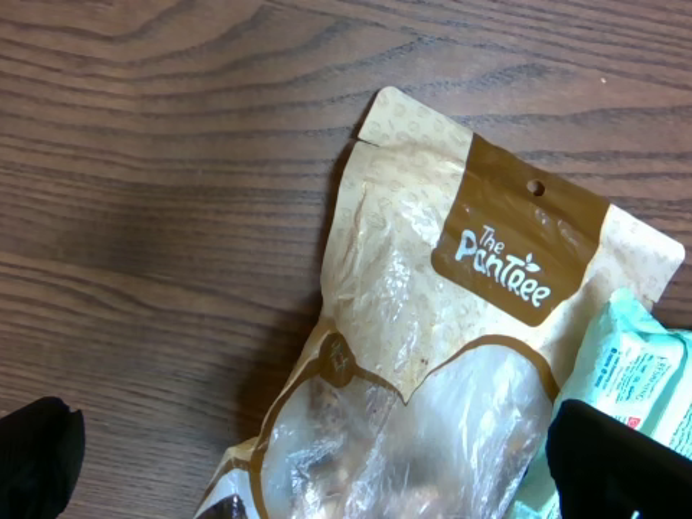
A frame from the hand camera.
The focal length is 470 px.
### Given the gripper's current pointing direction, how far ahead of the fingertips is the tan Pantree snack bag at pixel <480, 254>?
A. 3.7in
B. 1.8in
A. 3.7in

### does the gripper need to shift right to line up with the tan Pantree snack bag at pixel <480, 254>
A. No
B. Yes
B. Yes

